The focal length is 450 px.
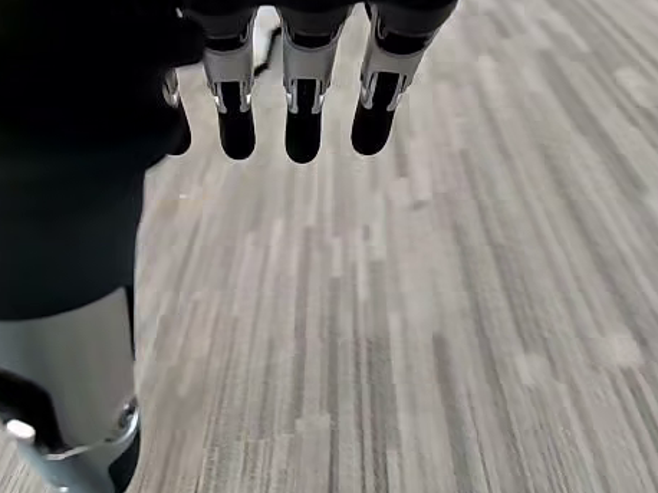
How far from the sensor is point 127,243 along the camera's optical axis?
0.210 ft

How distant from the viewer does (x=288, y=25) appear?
5.44 inches

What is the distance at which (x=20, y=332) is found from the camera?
5.5 centimetres

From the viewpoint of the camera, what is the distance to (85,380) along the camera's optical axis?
2.52 inches

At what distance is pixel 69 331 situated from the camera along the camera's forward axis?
0.193 ft

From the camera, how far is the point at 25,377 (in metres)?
0.058

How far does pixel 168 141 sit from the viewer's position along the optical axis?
0.066 meters

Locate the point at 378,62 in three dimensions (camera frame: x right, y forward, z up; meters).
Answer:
(0.014, 0.148, 0.056)

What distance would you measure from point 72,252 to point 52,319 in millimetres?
10

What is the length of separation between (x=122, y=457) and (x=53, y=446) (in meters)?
0.015

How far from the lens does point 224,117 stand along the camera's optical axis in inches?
7.15

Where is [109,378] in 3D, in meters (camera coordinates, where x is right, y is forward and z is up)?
(-0.035, 0.068, -0.021)

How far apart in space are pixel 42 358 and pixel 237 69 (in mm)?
123

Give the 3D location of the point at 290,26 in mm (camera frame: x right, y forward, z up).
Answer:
(-12, 137, 62)

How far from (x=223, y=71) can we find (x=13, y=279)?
11.9cm

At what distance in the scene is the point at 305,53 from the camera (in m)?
0.154
